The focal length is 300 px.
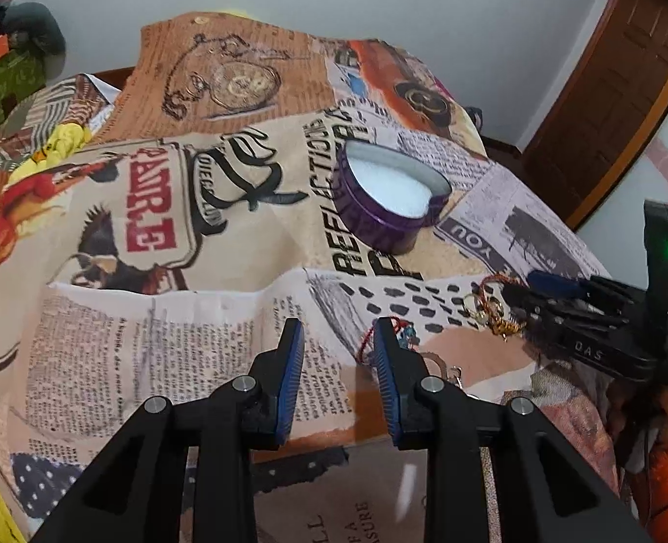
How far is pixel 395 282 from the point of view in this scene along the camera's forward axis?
0.193m

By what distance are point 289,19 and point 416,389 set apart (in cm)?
146.7

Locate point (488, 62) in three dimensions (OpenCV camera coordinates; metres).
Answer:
(0.899, -1.196, 1.249)

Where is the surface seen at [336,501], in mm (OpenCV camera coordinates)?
(0, 95, 97)

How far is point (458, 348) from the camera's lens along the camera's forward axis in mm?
163

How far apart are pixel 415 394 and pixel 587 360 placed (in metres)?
0.136

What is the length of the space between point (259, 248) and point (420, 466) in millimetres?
156

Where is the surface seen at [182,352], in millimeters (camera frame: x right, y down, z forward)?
(-80, 43, 139)

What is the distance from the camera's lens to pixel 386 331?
0.109 metres

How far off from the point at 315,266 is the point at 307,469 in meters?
0.112

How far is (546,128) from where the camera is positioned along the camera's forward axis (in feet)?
4.987

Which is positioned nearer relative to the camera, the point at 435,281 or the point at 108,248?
the point at 108,248

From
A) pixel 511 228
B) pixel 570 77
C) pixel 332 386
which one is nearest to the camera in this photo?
pixel 332 386

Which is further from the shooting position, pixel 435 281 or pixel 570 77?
pixel 570 77

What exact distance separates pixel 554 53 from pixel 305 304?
2.226m

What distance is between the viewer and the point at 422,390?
0.250 ft

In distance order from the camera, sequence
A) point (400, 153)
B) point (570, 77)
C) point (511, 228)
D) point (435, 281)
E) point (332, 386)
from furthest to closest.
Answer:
point (570, 77) → point (511, 228) → point (400, 153) → point (435, 281) → point (332, 386)

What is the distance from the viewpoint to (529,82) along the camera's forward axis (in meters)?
1.355

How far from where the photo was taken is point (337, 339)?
5.98 inches

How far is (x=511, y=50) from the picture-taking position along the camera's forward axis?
1.158 m

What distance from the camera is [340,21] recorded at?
1015 millimetres

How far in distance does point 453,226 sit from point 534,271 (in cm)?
9.0

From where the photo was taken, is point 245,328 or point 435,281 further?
point 435,281
